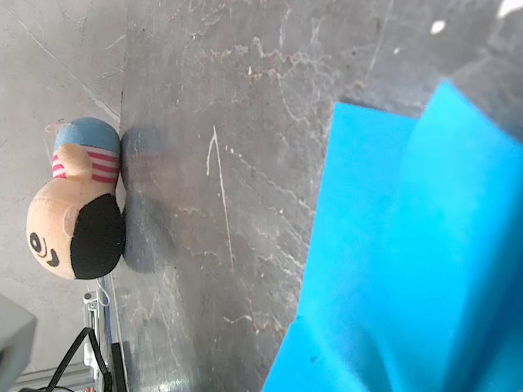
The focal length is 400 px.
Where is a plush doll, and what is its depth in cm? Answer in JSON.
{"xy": [77, 231], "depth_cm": 41.8}
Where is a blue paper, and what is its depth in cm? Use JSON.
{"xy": [481, 241], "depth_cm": 7.1}
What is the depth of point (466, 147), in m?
0.074
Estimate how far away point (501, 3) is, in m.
0.070
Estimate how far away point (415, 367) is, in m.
0.084
